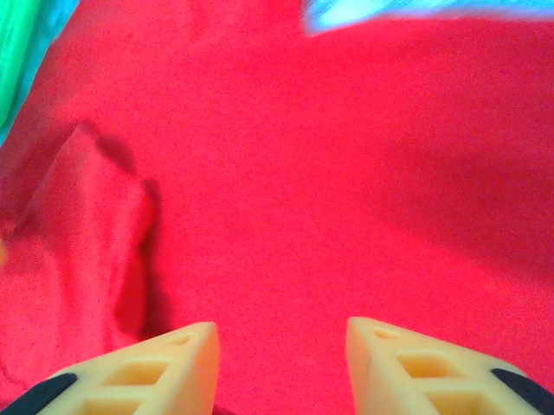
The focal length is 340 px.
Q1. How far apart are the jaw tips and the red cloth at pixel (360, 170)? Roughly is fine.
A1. 9 cm.

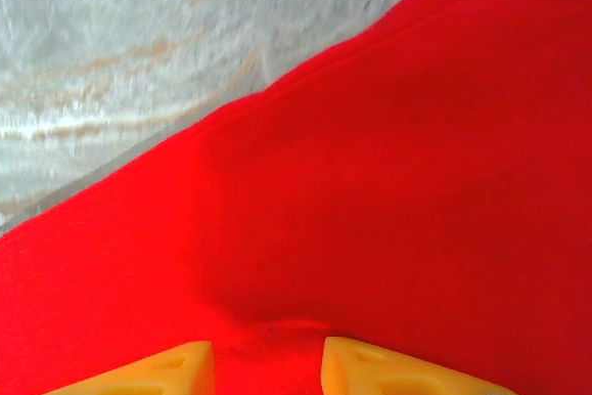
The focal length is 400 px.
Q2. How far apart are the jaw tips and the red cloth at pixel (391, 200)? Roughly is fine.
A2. 5 cm.

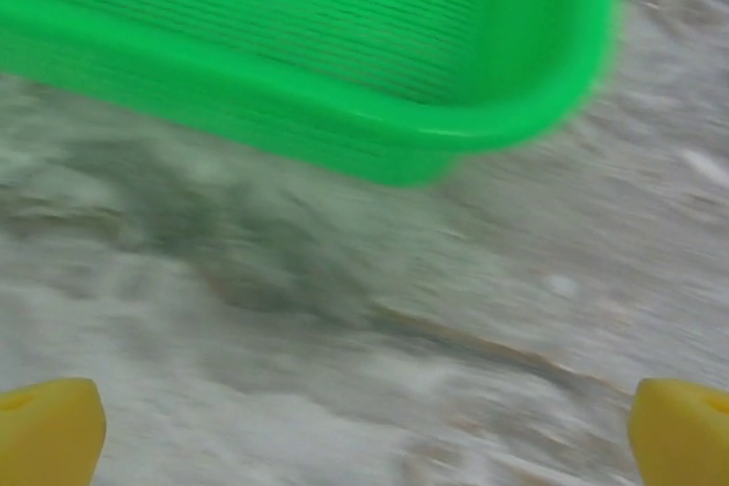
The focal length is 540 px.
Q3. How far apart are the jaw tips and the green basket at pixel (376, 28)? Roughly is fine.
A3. 25 cm.

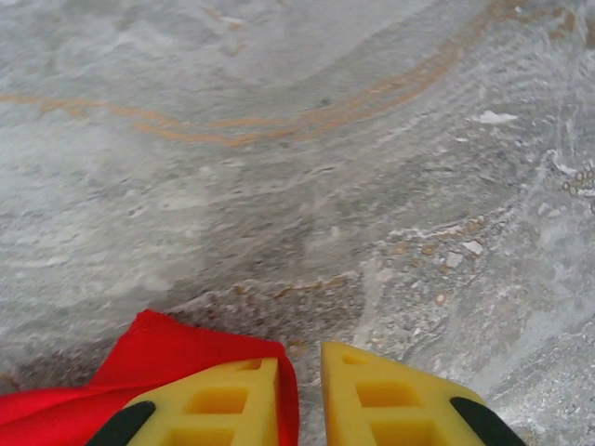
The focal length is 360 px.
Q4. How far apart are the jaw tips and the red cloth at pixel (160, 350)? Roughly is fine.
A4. 4 cm.

